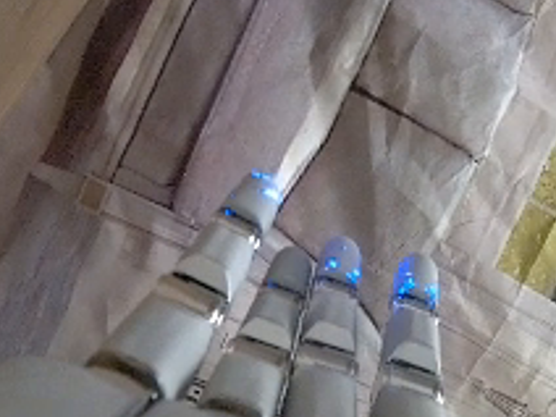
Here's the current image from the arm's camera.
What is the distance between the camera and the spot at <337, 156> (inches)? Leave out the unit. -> 24.0
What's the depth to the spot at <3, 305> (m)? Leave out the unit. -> 0.529
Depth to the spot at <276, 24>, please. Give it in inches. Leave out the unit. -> 23.5
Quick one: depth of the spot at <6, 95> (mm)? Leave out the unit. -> 538
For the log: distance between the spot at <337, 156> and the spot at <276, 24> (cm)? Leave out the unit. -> 12.6
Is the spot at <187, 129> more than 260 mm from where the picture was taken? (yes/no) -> Yes.
